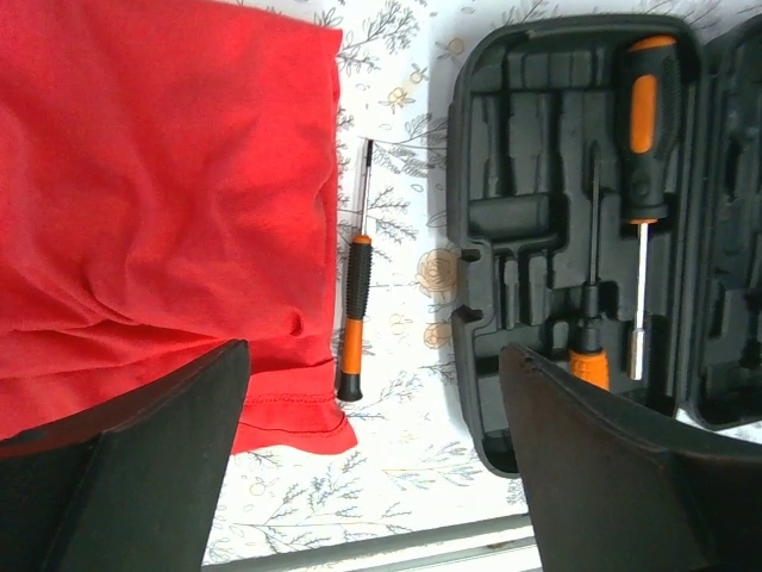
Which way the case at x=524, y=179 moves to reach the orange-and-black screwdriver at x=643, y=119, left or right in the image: right.
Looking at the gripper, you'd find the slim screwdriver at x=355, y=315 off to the left in this shot.
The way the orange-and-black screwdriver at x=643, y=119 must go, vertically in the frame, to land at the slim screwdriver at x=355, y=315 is down.
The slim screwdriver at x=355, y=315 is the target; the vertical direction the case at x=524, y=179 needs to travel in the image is down.
